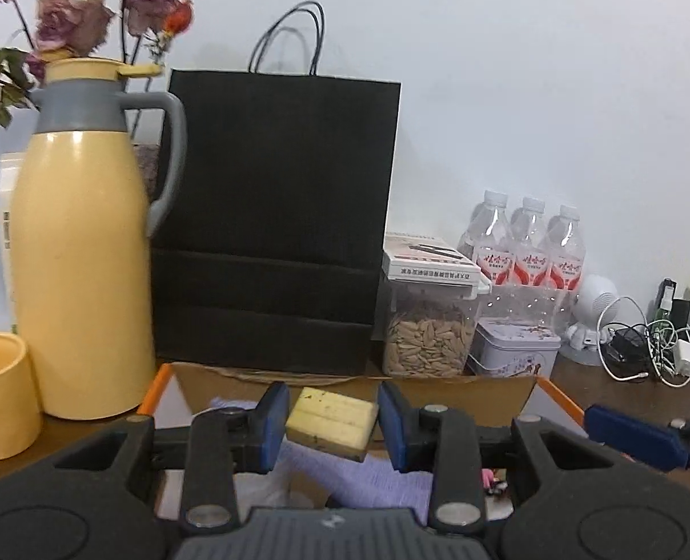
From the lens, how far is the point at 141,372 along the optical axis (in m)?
0.357

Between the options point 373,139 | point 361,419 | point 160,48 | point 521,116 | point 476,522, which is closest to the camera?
point 476,522

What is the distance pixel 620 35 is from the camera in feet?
1.667

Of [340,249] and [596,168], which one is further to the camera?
[596,168]

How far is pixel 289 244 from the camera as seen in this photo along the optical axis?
17.58 inches

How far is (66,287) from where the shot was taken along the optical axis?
0.288m

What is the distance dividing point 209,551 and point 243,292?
415 millimetres

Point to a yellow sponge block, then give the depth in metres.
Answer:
(331, 422), 0.130 metres

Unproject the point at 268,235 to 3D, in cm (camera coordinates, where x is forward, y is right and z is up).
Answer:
(44.4, -8.1, 4.7)

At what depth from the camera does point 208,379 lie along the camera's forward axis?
31.6 centimetres

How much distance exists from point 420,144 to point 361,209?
0.169m

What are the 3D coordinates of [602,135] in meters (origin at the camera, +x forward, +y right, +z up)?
(0.552, 0.404, 0.228)

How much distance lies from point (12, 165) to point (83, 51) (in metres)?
0.149

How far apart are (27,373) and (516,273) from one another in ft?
1.856

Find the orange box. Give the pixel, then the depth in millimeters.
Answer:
(155, 391), 266 millimeters

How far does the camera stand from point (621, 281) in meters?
0.620

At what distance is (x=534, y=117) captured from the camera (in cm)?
53.9

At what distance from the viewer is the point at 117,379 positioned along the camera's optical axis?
0.331m

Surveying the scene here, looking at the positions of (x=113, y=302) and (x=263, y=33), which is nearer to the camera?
(x=113, y=302)
